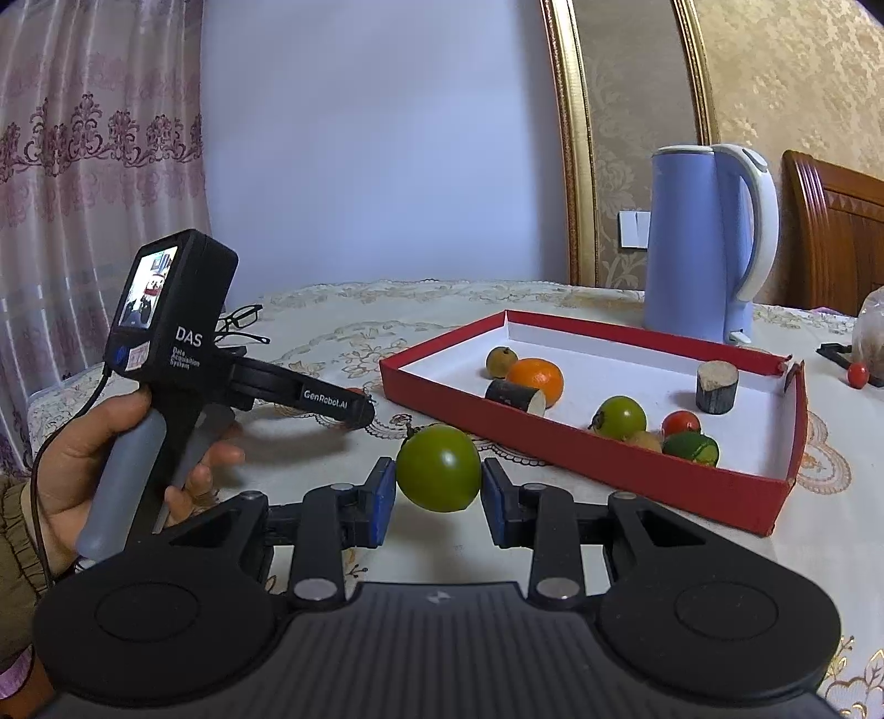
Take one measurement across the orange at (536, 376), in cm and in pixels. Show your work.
Real size ≈ 4.3 cm
Opposite edges: (515, 362), (562, 393)
Apparent size = √((562 - 515)² + (393 - 362)²) = 56 px
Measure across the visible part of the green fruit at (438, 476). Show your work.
Real size ≈ 2.9 cm
Opposite edges: (438, 425), (438, 511)
Apparent size = 511 - 425 = 86 px
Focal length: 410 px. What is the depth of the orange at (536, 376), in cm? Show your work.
Distance = focal length · real size / apparent size = 410 · 4.3 / 56 = 31.5 cm
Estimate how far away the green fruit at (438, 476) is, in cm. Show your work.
Distance = focal length · real size / apparent size = 410 · 2.9 / 86 = 13.8 cm
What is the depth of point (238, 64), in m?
1.051
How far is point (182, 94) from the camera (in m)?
1.055
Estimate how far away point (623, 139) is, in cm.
81.2
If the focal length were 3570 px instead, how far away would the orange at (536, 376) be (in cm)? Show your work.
Distance = focal length · real size / apparent size = 3570 · 4.3 / 56 = 274.1 cm
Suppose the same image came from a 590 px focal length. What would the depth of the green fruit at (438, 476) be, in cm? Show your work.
Distance = focal length · real size / apparent size = 590 · 2.9 / 86 = 19.9 cm
